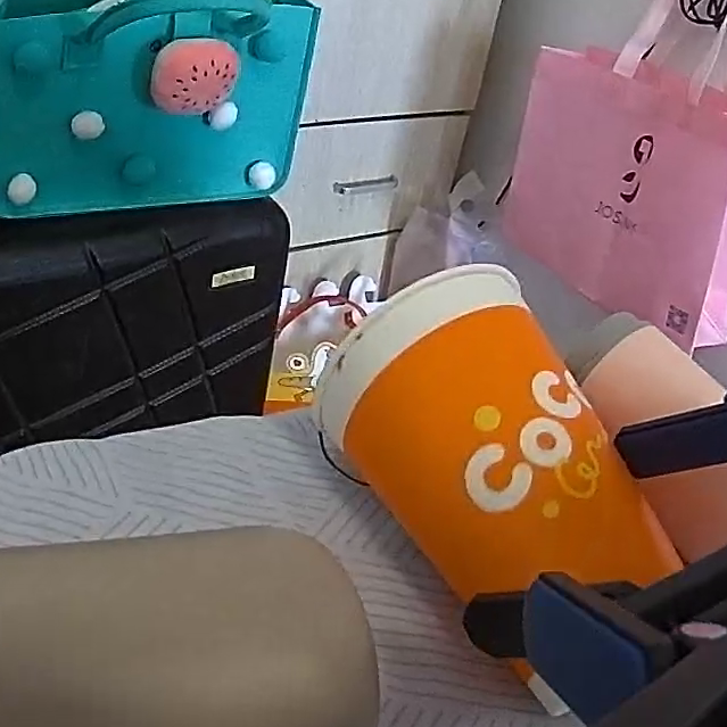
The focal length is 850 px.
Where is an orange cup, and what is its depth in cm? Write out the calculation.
Position in the image: (448, 399)
Edge pixels: (396, 516), (585, 402)
Span in the image = √((585 − 396)² + (516 − 402)²) = 221 px
Actual span ≈ 7.2 cm
Distance from the camera = focal length × actual span ÷ span in the image = 850 × 7.2 ÷ 221 = 27.7 cm
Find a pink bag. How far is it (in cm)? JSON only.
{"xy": [637, 163], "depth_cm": 82.9}
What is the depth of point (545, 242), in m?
0.97
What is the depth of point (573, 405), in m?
0.26
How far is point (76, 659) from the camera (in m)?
0.17
